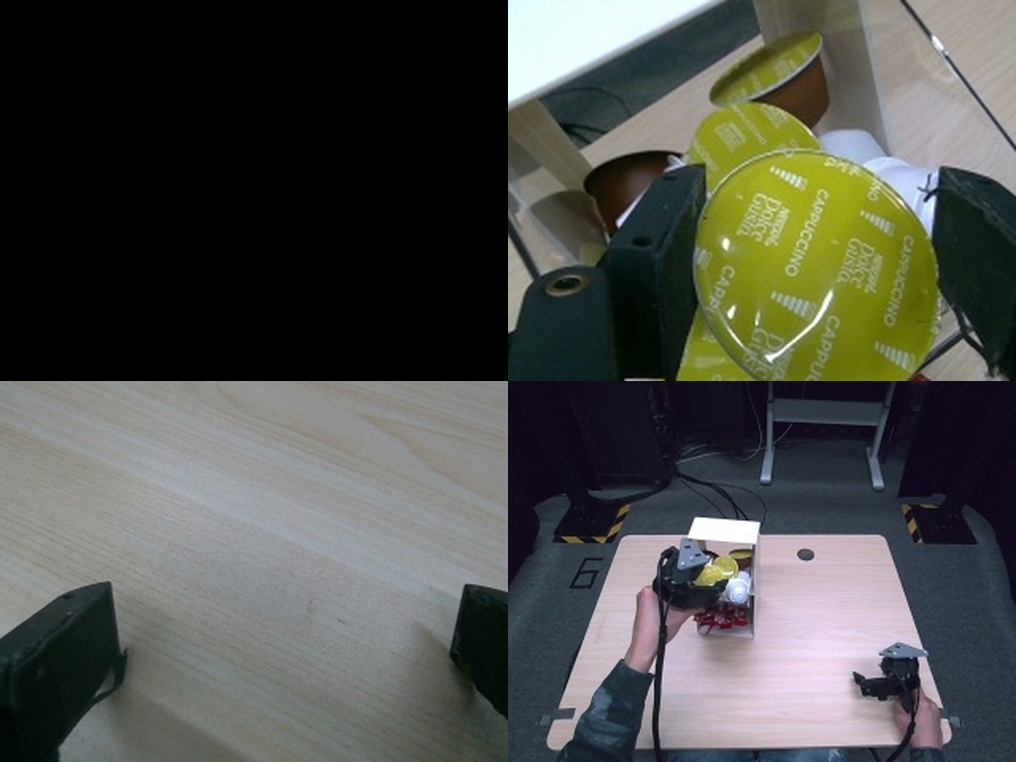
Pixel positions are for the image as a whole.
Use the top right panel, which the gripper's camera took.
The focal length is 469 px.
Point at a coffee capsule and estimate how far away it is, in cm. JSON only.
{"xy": [816, 276], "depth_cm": 9.0}
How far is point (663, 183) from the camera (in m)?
0.093
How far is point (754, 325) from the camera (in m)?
0.086
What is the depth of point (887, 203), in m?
0.099
